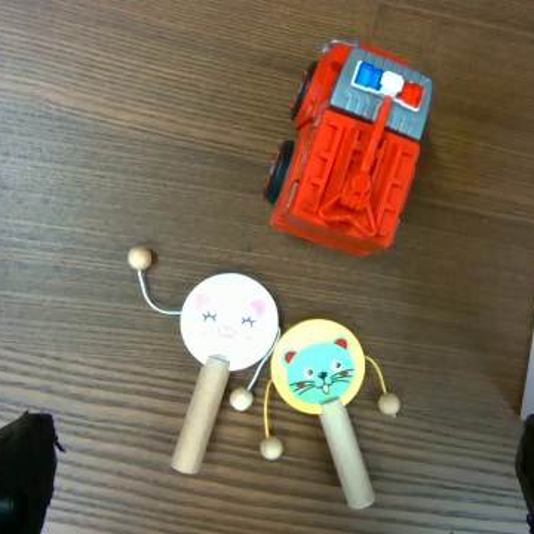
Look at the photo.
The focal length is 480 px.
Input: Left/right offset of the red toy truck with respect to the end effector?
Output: 20 mm right
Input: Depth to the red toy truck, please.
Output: 194 mm
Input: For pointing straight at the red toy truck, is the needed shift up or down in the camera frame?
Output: up
